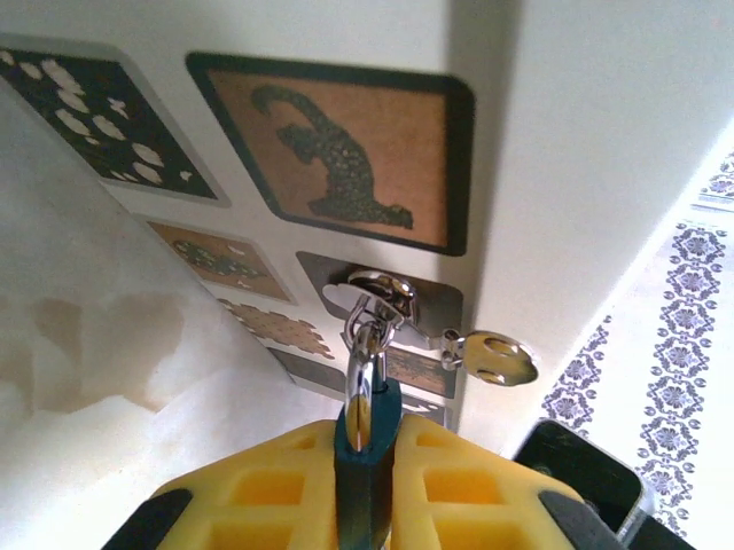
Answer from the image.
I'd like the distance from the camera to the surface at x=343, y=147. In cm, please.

Roughly 4.9 cm.

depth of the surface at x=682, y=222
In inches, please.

The surface at x=682, y=222 sits about 28.0 in away.

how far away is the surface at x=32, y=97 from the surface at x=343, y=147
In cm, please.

That's roughly 4.9 cm.

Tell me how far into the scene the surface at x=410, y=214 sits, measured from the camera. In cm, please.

About 5.6 cm from the camera.

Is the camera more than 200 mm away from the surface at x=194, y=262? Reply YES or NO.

NO

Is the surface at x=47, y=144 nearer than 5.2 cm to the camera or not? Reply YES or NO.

NO

